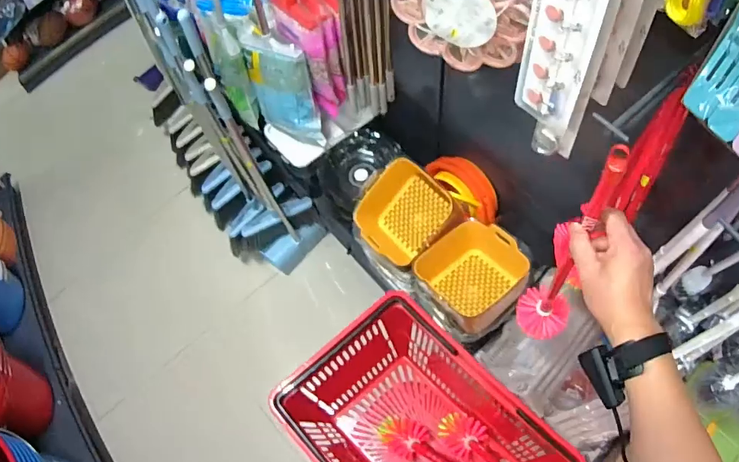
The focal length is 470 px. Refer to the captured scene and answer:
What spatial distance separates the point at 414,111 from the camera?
1388mm

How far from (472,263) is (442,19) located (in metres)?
0.636

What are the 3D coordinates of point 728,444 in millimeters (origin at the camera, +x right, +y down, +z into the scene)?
(808, 526, 776)

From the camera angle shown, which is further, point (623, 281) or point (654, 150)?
point (654, 150)

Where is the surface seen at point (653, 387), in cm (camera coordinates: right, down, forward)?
(24.6, 14.5, 34.6)

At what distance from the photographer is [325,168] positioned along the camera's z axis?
138.6cm

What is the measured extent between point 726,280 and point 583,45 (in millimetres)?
622

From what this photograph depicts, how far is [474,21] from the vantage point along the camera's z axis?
0.805 metres

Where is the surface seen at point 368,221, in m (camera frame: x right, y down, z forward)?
(-0.003, -0.024, 1.258)

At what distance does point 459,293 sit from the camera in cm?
119.9

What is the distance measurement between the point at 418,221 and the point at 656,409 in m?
0.980

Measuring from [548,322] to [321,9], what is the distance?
0.885 meters

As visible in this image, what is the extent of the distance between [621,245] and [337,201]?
1.002 meters

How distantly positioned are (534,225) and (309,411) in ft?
2.746

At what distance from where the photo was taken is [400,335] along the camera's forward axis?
0.962m

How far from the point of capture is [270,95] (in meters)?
1.355

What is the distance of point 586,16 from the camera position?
40.5 cm

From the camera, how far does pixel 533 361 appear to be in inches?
43.26

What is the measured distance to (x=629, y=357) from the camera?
14.93 inches
